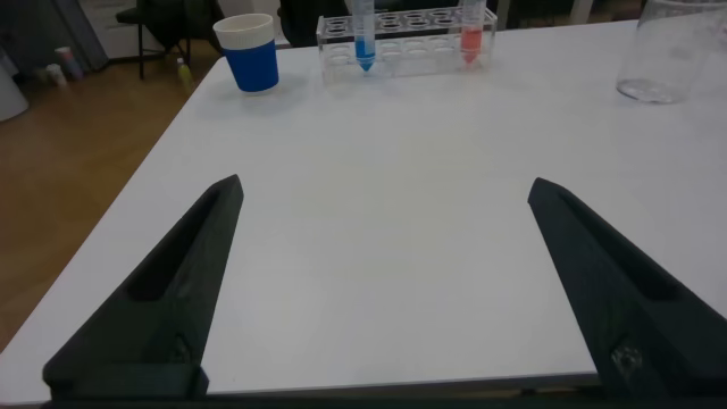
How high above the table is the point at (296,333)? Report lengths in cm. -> 0.0
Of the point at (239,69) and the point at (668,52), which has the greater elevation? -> point at (668,52)
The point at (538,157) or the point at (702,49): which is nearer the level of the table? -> point at (538,157)
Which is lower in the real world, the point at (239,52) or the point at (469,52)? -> point at (469,52)
